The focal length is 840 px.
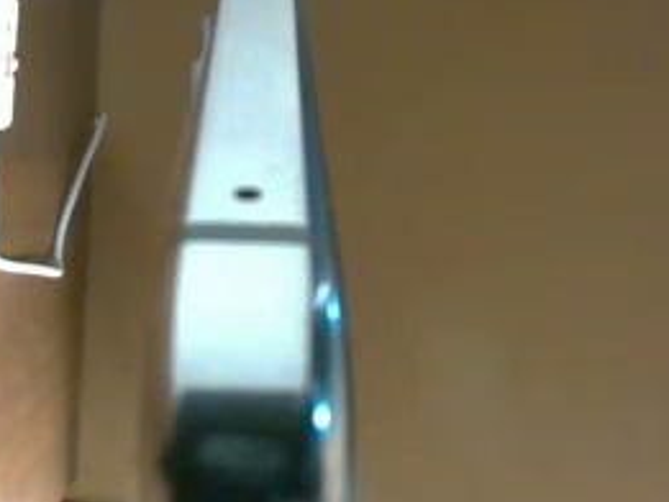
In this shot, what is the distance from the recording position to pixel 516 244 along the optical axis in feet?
3.041

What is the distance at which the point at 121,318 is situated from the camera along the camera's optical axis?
93.4cm

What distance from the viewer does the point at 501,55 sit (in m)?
0.911

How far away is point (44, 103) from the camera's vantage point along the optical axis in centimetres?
72.6

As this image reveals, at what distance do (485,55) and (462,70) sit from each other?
3.0 cm

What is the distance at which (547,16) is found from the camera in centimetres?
90.8

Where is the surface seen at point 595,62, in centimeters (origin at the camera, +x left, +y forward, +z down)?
(-27.9, 91.2, -20.4)

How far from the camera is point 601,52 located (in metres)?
0.911

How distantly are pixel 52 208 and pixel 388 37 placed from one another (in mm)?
404

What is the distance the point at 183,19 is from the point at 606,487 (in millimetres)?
697

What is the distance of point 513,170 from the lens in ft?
3.019

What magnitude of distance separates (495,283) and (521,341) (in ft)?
0.231

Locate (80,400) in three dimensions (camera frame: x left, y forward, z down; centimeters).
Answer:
(29.2, 94.0, 17.1)

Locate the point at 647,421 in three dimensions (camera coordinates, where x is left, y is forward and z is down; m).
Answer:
(-0.336, 0.944, 0.183)

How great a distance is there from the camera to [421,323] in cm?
93.4

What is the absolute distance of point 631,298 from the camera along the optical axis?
0.932 metres

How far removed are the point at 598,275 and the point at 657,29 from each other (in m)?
0.271

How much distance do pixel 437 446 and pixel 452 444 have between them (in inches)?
0.67
